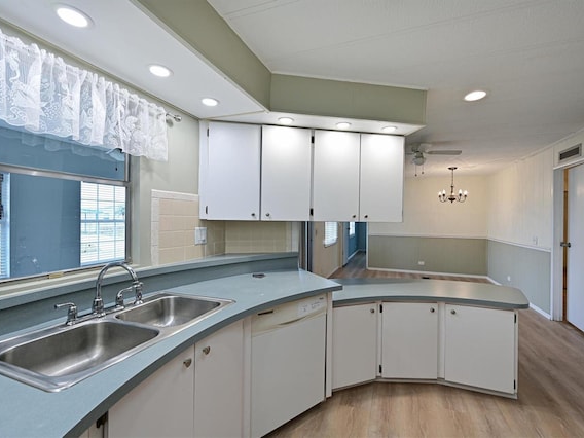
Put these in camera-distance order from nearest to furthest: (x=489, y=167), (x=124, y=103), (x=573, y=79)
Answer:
(x=124, y=103)
(x=573, y=79)
(x=489, y=167)

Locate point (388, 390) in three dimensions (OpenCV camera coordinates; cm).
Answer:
(78, 138, 229)

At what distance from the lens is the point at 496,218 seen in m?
5.85

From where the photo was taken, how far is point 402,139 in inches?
98.7

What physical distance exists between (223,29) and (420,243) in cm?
656

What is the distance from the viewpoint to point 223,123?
7.68 ft

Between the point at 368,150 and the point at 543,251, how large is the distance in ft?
11.3

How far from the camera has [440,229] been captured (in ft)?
22.0

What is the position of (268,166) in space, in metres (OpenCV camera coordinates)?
(-0.18, -0.43, 2.36)

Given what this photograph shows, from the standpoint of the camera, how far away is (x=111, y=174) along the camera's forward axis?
180 cm

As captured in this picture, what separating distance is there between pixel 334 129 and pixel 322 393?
2.04 m

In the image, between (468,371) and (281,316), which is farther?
(468,371)

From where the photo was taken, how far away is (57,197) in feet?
5.01

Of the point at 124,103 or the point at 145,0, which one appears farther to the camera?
the point at 124,103

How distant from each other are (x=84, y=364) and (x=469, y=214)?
7.29 meters

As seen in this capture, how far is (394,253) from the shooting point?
7088 millimetres

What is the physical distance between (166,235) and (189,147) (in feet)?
2.32

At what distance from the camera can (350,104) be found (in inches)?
86.0

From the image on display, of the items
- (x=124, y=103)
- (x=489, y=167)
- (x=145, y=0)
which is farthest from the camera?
(x=489, y=167)

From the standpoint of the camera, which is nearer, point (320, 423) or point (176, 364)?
point (176, 364)

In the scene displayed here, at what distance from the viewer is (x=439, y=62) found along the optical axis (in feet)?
6.06

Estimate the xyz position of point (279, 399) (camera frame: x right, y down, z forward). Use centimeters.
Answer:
(-8, 111, 177)

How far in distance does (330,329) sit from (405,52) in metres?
1.92
